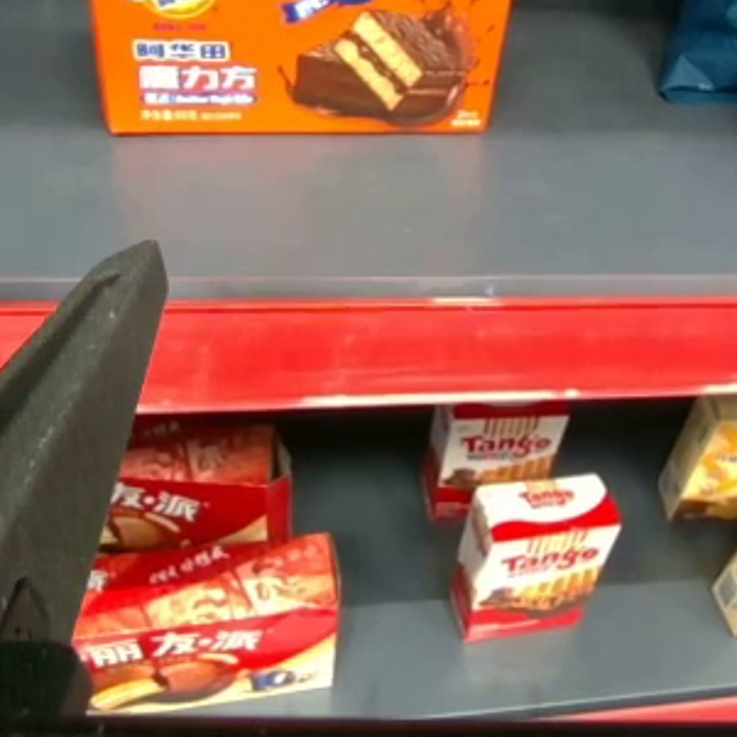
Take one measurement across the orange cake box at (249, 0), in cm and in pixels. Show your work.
Real size ≈ 17.2 cm
Edge pixels: (91, 0), (510, 0)
Size in the image = 510 - 91 = 419 px
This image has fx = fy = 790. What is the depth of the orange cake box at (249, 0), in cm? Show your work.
Distance = focal length * real size / size in the image = 790 * 17.2 / 419 = 32.4 cm
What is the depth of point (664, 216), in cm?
34.9
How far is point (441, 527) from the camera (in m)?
0.662
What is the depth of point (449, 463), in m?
0.635
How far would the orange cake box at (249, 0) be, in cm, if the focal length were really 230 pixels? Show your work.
Distance = focal length * real size / size in the image = 230 * 17.2 / 419 = 9.4 cm
